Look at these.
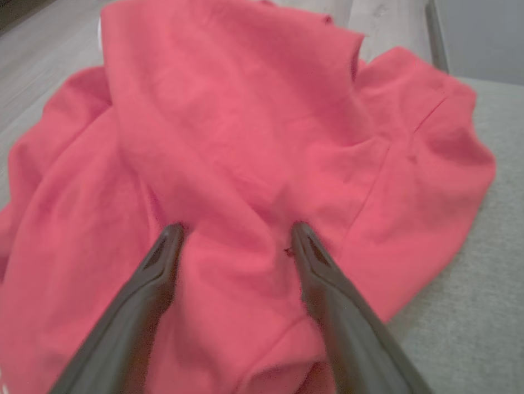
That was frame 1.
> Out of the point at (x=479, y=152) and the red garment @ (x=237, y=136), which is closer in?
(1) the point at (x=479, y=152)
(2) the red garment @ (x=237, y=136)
(2) the red garment @ (x=237, y=136)
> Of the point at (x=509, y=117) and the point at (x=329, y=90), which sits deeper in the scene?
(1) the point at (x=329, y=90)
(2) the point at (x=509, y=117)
(2) the point at (x=509, y=117)
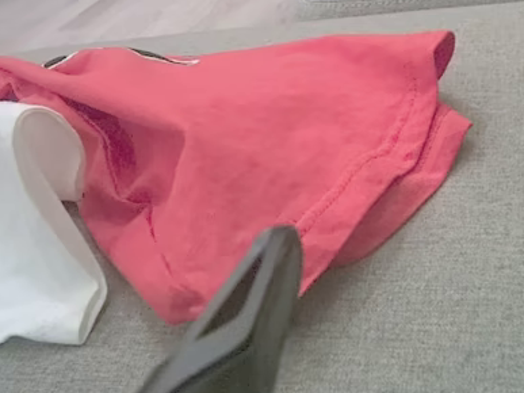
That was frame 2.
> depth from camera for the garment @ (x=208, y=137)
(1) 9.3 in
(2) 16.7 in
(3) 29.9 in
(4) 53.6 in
(1) 9.3 in
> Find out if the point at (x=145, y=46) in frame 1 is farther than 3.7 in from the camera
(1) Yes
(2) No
(1) Yes
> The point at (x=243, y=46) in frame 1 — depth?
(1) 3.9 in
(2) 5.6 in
(2) 5.6 in
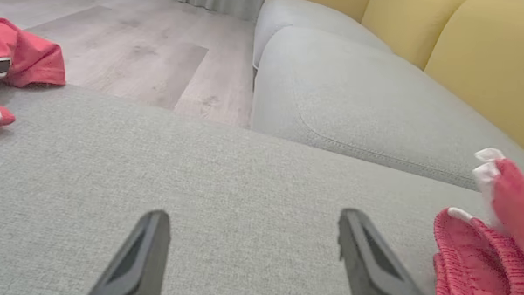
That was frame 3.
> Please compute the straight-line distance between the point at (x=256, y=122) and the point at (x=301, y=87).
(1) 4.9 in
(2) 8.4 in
(2) 8.4 in
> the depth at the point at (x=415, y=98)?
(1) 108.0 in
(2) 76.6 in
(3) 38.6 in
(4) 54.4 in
(3) 38.6 in
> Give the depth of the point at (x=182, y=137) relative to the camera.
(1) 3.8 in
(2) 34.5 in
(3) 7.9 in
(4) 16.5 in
(4) 16.5 in
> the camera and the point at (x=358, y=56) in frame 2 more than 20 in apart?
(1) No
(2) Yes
(1) No
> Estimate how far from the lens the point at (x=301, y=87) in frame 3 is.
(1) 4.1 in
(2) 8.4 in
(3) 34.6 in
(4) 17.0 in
(3) 34.6 in
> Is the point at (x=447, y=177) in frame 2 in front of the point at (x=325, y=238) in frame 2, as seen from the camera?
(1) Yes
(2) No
(2) No
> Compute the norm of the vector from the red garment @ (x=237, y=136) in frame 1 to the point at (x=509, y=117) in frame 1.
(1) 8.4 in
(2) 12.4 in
(1) 8.4 in
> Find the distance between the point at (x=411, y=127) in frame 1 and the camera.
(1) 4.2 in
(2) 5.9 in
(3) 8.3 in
(2) 5.9 in
